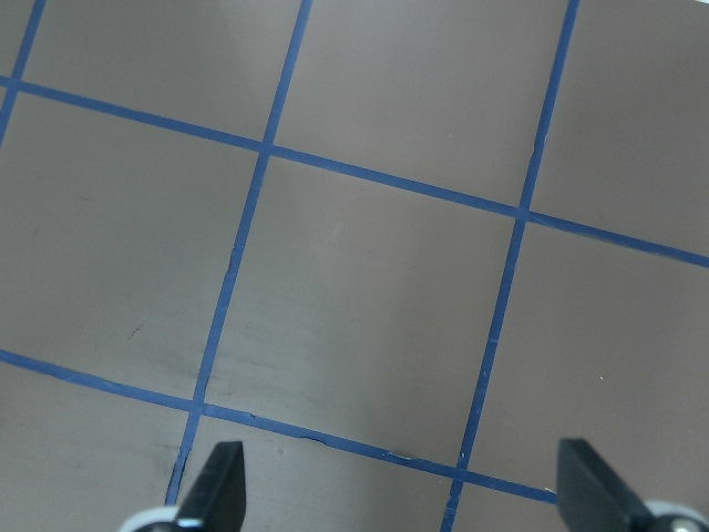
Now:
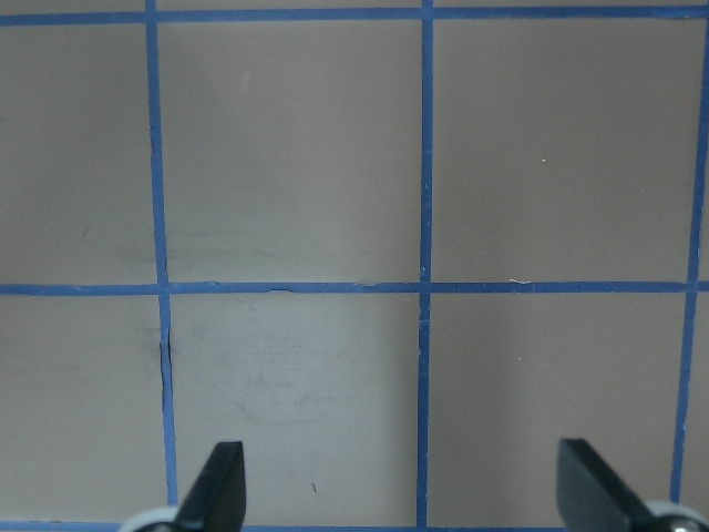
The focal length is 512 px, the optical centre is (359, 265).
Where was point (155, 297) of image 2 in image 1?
[185, 414]
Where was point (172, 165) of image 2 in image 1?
[243, 288]
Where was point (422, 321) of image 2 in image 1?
[448, 509]
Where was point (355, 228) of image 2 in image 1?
[404, 396]
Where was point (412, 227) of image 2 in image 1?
[461, 410]
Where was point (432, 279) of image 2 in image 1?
[468, 468]
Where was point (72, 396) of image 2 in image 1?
[64, 495]
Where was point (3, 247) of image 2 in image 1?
[48, 323]
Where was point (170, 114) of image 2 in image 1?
[256, 240]
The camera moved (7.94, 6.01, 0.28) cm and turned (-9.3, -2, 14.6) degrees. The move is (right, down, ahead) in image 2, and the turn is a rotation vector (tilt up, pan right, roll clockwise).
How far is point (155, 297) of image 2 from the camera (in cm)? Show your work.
Same point in image 1: (185, 414)
Lens distortion: small
Corrected for the turn = (185, 414) rotated by (9.3, 2, -14.6) degrees = (242, 361)
Disparity in x = 242 - 155 = 87 px
Pixels from centre = 242 - 359 = -117 px
Depth = (focal length * move right - pixels from centre * move ahead) / disparity = (512 * 7.94 - (-117) * 0.28) / 87 = (4065.28 - (-32.76)) / 87 = 4098.04 / 87 = 47.1 cm
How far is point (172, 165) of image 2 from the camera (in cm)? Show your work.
Same point in image 1: (243, 288)
Lens distortion: small
Corrected for the turn = (243, 288) rotated by (9.3, 2, -14.6) degrees = (260, 232)
Disparity in x = 260 - 172 = 88 px
Pixels from centre = 260 - 359 = -99 px
Depth = (focal length * move right - pixels from centre * move ahead) / disparity = (512 * 7.94 - (-99) * 0.28) / 88 = (4065.28 - (-27.72)) / 88 = 4093 / 88 = 46.5 cm
